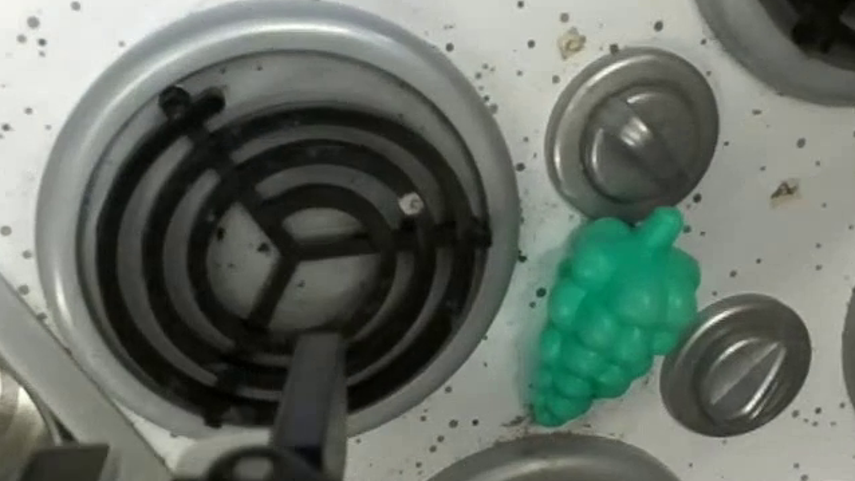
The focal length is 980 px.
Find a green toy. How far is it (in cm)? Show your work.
Position in the image: (621, 308)
Edges: (548, 303), (680, 333)
Span in pixels = √((680 − 548)² + (333 − 303)²) = 135 px
Physical span ≈ 4.1 cm
Distance = focal length × physical span / span in pixels = 980 × 4.1 / 135 = 29.8 cm
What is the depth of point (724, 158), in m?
0.32
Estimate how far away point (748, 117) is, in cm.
31.3
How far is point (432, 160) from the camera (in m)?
0.28
